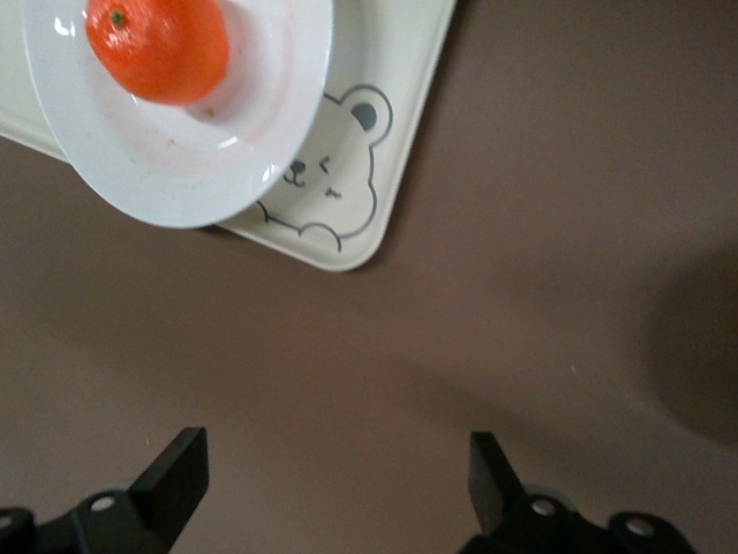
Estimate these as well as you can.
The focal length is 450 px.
Aligning the claw with the orange in the gripper frame takes 10 centimetres left and 17 centimetres up.
In the plane normal to the approach direction, the tool must move to align with the plate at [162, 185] by 13 centimetres left and 11 centimetres up.
Measured along the approach axis, the fingertips are short of the plate by 16 centimetres.
Along where the gripper points, the separation between its tips and the orange is 9 centimetres.
